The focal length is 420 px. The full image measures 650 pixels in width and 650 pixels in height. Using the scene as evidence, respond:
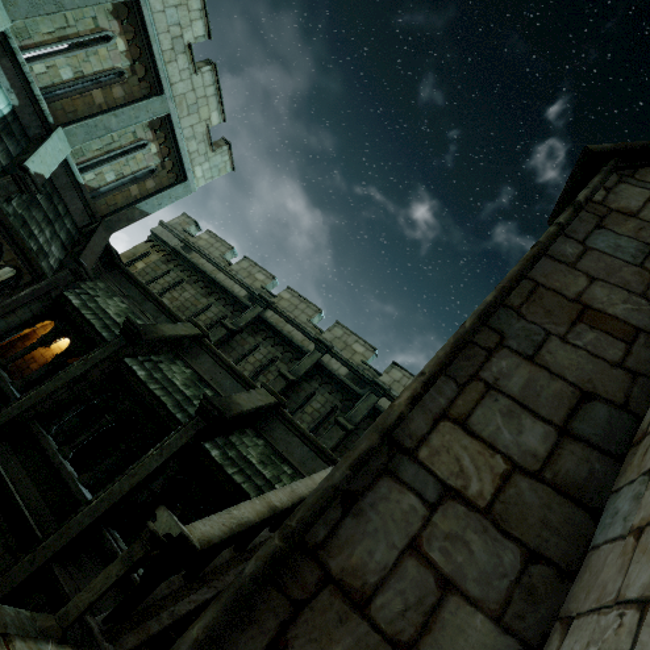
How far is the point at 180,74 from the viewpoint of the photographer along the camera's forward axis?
13321 mm

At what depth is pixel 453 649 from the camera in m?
1.73

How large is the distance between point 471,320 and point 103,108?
13991 mm

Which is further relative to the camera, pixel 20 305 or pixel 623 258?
pixel 20 305

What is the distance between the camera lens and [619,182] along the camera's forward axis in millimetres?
3810

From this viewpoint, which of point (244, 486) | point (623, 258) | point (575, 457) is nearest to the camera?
point (575, 457)

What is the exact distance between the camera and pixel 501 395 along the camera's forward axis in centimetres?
242

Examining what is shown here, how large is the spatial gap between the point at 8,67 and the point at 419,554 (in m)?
14.0

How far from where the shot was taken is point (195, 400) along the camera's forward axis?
1155 centimetres

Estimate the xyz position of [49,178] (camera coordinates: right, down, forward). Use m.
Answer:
(-8.06, -4.32, 12.27)

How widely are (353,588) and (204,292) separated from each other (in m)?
18.5

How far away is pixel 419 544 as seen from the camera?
1.95 metres

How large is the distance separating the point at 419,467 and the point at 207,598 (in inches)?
201

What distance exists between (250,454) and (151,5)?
12.8 metres

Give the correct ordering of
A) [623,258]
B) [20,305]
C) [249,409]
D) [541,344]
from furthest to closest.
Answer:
[20,305], [249,409], [623,258], [541,344]

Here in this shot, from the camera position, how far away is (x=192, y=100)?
14.1m

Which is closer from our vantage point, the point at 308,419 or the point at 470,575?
the point at 470,575

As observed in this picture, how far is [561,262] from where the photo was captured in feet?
10.2

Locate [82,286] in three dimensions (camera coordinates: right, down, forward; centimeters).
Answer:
(-793, -130, 1391)

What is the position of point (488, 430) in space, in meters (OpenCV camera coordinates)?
(0.88, 0.56, 2.29)

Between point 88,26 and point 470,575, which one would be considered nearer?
point 470,575

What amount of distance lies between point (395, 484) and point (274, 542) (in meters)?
0.63

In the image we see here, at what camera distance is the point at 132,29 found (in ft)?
38.7
